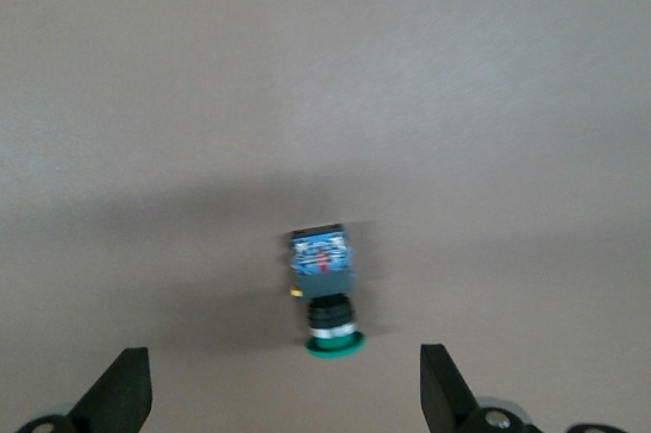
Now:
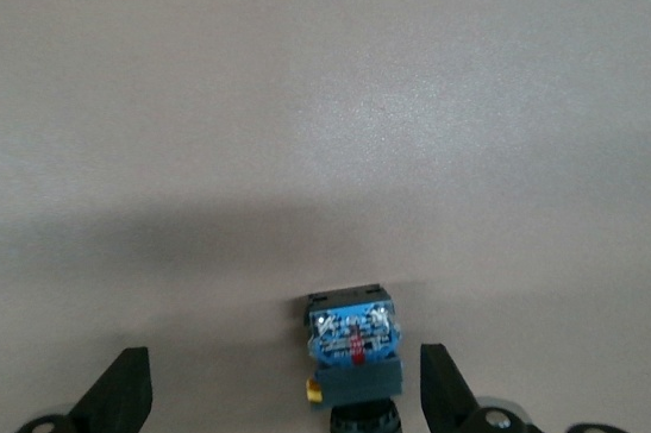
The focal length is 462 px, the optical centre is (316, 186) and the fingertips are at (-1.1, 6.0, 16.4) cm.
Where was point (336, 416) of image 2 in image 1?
[310, 306]
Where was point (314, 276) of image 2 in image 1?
[296, 218]
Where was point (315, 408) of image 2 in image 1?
[297, 300]
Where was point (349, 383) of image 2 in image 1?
[318, 284]
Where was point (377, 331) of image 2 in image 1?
[336, 251]
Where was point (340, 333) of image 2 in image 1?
[311, 252]
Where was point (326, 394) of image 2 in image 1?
[304, 291]
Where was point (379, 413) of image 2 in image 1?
[337, 302]
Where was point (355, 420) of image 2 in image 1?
[322, 307]
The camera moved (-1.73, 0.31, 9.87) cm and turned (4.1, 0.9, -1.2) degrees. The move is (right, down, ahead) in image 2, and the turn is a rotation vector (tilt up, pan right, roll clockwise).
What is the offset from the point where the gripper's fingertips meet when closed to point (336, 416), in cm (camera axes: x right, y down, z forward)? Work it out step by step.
Match in image 1: (310, 306)
Lens distortion: small
Corrected for the turn = (310, 306) rotated by (-4.1, -0.9, 1.2) degrees = (300, 342)
Parallax in y = 342 - 416 = -74 px
Pixels from centre = 342 - 186 = 156 px
Depth = (focal length * move down - pixels from centre * move ahead) / parallax = (462 * 0.31 - 156 * 9.87) / (-74) = (143.22 - 1539.72) / (-74) = -1396.5 / (-74) = 18.9 cm
Right of the camera = (x - centre x) * depth / focal length = (336 - 316) * 18.9 / 462 = 0.8 cm
Down from the camera = (y - centre y) * depth / focal length = (416 - 186) * 18.9 / 462 = 9.4 cm
From the fingertips = (right, down, depth) - fingertips = (0.8, 9.4, 18.9) - (-1.1, 6.0, 16.4) = (1.9, 3.4, 2.5) cm
Is that point where the fingertips would close? no
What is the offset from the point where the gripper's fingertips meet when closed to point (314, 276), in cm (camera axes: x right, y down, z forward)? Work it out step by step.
Match in image 1: (296, 218)
Lens distortion: small
Corrected for the turn = (296, 218) rotated by (-4.1, -0.9, 1.2) degrees = (288, 251)
Parallax in x = 288 - 314 = -26 px
Pixels from centre = 288 - 316 = -28 px
Depth = (focal length * move right - pixels from centre * move ahead) / parallax = (462 * (-1.73) - (-28) * 9.87) / (-26) = (-799.26 - (-276.36)) / (-26) = -522.9 / (-26) = 20.1 cm
Right of the camera = (x - centre x) * depth / focal length = (314 - 316) * 20.1 / 462 = -0.1 cm
Down from the camera = (y - centre y) * depth / focal length = (276 - 186) * 20.1 / 462 = 3.9 cm
From the fingertips = (right, down, depth) - fingertips = (-0.1, 3.9, 20.1) - (-1.1, 6.0, 16.4) = (1.0, -2.1, 3.7) cm
Is that point where the fingertips would close? no
